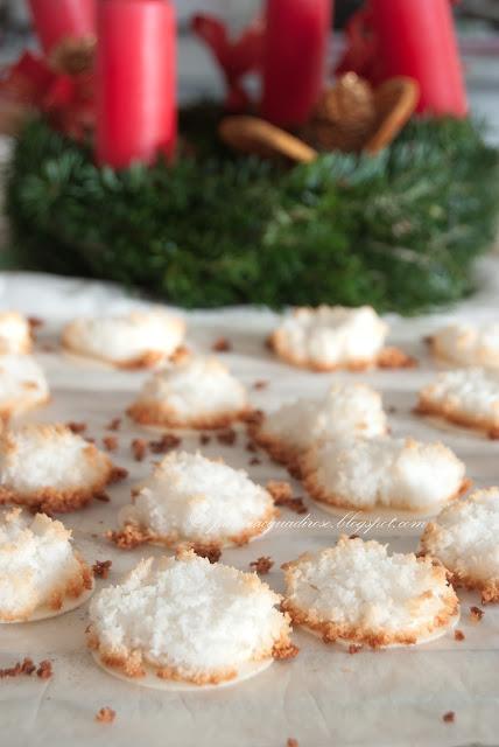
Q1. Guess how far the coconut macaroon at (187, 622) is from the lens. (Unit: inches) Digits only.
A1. 16.2

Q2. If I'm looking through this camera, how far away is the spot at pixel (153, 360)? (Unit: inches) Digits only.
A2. 23.0

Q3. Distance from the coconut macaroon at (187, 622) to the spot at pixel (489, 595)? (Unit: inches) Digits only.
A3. 3.3

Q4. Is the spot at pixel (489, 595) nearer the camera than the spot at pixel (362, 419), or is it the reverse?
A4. spot at pixel (489, 595)

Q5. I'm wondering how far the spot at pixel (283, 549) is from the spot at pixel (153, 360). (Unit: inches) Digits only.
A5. 5.5

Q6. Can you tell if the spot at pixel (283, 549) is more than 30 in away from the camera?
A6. no

